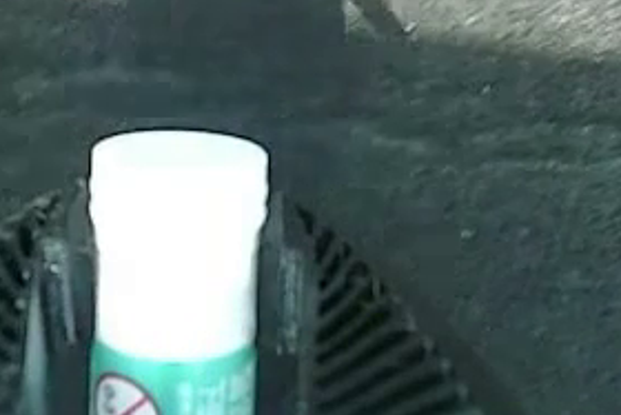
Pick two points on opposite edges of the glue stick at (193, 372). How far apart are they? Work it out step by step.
Real span ≈ 2.0 cm
Opposite edges: (93, 372), (254, 373)
Span in the image = √((254 - 93)² + (373 - 372)²) = 161 px
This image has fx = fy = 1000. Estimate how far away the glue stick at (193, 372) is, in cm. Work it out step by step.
Depth = focal length × real span / span in the image = 1000 × 2.0 / 161 = 12.4 cm
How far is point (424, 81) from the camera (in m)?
0.184
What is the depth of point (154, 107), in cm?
18.7
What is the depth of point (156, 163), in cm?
12.1
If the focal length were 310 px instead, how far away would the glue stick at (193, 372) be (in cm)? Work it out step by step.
Depth = focal length × real span / span in the image = 310 × 2.0 / 161 = 3.9 cm
